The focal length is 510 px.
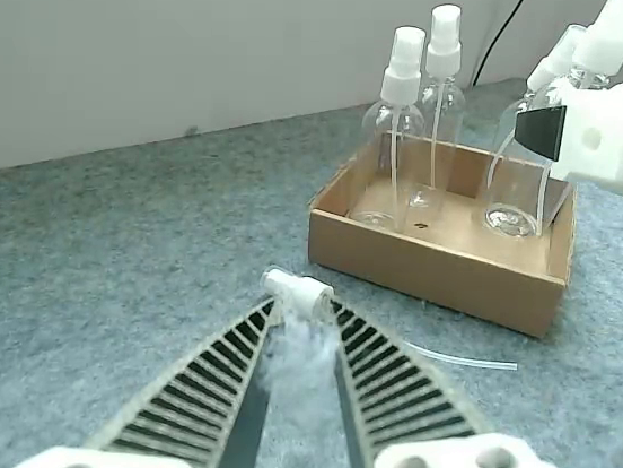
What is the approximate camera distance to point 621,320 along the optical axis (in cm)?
32.2

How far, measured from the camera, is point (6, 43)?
0.371 m

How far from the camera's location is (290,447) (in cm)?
23.0

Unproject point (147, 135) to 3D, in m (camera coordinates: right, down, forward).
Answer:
(-0.152, -0.091, 0.469)

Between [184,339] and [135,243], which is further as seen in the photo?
[135,243]

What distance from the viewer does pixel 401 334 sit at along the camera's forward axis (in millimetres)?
295

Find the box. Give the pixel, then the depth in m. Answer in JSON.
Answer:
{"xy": [437, 263], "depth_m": 0.301}

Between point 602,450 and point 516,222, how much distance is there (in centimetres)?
17.4

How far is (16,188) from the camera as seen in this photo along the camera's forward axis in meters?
0.390

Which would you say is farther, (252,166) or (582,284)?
(252,166)

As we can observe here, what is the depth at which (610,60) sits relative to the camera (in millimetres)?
258

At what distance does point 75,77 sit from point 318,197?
23.2cm

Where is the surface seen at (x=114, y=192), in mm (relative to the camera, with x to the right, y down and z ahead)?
(-154, -32, 396)

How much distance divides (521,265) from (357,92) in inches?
11.88

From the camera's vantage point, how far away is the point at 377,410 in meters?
0.096

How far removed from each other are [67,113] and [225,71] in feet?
0.473

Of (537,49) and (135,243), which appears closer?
(135,243)

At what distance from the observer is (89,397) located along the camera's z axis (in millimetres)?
241
